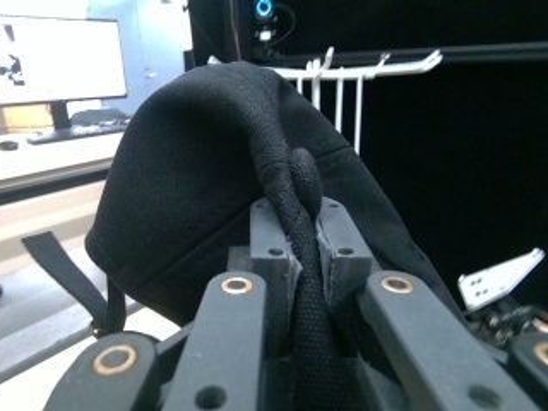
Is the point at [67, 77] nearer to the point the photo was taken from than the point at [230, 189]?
no
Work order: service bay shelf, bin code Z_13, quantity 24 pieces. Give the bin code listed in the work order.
The bin code listed is Z_13.
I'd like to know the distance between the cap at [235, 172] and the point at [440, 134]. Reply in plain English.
Roughly 124 cm.
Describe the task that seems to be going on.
The gripper seems to be holding and moving a black fabric item near a white rack.
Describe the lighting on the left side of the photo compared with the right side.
Bright on the left, dark on the right.
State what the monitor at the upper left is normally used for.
It is normally used to display images and information from a computer.
